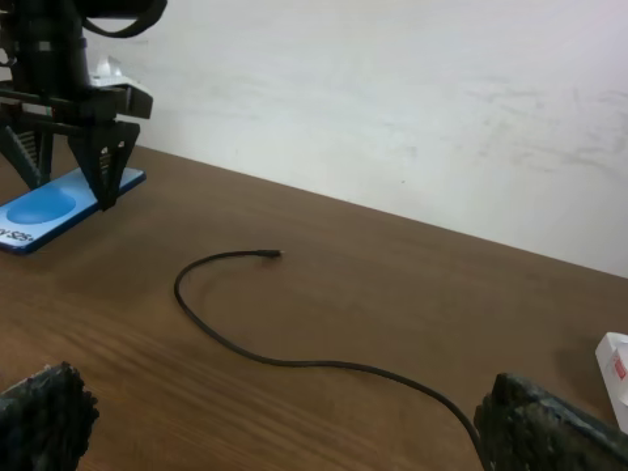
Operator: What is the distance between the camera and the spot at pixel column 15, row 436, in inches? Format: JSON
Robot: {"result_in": 2.7}
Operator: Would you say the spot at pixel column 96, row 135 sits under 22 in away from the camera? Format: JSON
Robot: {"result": true}
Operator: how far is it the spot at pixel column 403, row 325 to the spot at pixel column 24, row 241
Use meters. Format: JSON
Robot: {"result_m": 0.335}
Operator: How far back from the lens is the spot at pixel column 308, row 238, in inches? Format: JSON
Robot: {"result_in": 20.8}
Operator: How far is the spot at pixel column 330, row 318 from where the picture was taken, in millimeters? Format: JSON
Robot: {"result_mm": 400}
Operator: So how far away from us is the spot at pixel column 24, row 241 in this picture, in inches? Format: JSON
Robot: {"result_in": 12.6}
